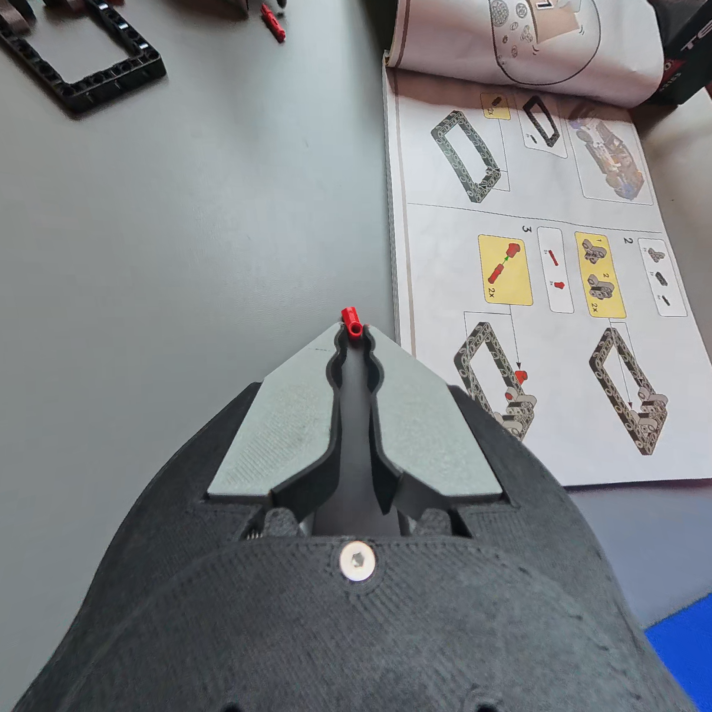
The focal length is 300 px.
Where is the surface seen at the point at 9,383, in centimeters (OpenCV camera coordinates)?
(-14.2, 1.2, 12.3)

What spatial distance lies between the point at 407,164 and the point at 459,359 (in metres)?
0.121

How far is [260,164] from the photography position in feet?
0.549

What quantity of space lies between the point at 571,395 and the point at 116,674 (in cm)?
19.4

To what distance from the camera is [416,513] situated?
0.070m

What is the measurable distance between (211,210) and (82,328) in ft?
0.270

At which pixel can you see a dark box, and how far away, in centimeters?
[689, 50], 20.4 centimeters

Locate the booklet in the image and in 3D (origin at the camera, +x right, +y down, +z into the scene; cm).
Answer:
(539,269), at (10.9, -5.1, 17.8)

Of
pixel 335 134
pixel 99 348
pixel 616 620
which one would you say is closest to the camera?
pixel 616 620

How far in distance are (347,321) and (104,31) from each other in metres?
0.216

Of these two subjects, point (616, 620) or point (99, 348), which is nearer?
point (616, 620)

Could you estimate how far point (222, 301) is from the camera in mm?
146

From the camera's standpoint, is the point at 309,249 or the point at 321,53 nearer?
the point at 309,249

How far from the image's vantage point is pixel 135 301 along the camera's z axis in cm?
13.9

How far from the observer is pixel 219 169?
0.162 meters

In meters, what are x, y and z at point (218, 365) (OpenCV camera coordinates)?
(-0.064, 0.005, 0.139)

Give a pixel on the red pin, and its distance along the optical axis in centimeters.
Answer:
(273, 21), 18.6 centimeters

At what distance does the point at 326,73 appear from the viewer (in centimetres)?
19.0

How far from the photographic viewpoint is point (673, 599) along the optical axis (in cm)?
15.1

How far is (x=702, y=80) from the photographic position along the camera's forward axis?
22.7 centimetres
